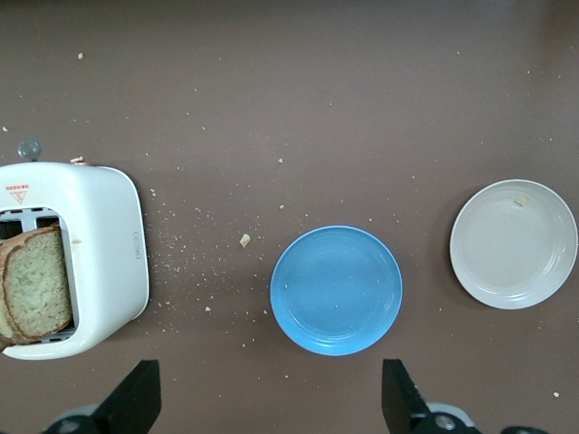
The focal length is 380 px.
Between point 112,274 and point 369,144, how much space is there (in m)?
0.40

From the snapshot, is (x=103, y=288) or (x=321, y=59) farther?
(x=321, y=59)

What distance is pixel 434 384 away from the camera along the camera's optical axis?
0.59m

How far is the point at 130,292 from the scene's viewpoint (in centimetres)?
50.0

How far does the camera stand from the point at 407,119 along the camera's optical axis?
56.7cm

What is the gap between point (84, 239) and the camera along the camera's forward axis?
41.5cm

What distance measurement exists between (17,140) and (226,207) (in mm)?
324

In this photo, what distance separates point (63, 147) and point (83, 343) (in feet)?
1.00

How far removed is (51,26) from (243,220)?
15.55 inches

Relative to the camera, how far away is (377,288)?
1.875 feet

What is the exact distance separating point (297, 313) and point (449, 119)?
0.38 meters

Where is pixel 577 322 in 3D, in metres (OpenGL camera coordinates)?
(0.460, -0.168, -0.585)

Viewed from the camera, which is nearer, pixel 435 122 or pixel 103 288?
pixel 103 288

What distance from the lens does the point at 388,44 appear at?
0.56 metres

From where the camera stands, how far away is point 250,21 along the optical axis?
0.56 meters

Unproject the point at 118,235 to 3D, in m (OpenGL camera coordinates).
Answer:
(-0.215, -0.023, -0.475)

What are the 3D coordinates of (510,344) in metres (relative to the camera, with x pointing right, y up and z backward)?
(0.352, -0.204, -0.586)

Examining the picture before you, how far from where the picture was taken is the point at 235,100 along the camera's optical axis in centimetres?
56.4

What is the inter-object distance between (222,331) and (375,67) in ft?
1.52

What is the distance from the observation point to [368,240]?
0.56m

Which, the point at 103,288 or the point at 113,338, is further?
the point at 113,338
